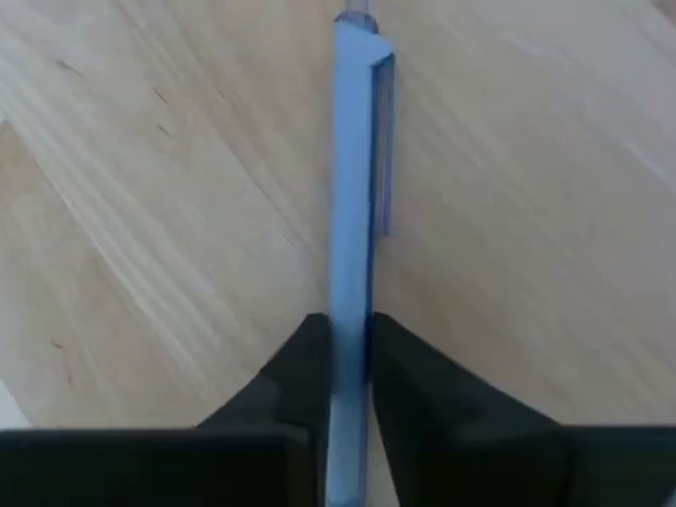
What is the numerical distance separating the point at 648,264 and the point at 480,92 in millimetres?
46

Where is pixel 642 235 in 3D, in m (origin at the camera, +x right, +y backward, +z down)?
(0.058, -0.090, -0.003)

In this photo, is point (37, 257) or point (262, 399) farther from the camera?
point (37, 257)

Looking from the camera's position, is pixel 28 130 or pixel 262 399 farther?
pixel 28 130

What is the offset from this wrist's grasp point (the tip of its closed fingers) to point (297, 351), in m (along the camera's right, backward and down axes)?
(-0.011, 0.025, -0.002)

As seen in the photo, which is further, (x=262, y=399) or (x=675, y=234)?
(x=675, y=234)

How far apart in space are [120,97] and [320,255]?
2.23 inches

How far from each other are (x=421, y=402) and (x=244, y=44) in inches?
3.10

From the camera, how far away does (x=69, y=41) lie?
0.099m

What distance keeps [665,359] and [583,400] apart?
1.7 centimetres

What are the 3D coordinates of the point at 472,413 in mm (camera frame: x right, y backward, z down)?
(18, -63, 22)

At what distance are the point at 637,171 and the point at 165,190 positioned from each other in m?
0.095

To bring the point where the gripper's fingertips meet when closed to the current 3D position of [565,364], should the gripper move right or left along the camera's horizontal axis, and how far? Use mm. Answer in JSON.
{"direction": "right", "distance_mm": 41}

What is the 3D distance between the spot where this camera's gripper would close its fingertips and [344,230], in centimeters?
2.9

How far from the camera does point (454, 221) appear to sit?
9.2 cm

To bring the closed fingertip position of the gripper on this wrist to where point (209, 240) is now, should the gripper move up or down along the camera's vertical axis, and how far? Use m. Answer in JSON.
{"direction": "up", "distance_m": 0.023}

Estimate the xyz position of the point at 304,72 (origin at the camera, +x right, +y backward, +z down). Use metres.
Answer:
(-0.007, -0.095, -0.038)

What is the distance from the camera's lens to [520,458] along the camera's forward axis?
4.4 cm

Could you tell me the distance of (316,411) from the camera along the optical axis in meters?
0.064

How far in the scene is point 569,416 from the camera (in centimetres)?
9.1

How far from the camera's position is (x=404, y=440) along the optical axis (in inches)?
3.06

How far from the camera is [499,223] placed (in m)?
0.092

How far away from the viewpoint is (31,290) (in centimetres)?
10.0

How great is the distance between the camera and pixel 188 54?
9.7 cm

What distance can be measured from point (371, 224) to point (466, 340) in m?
0.030
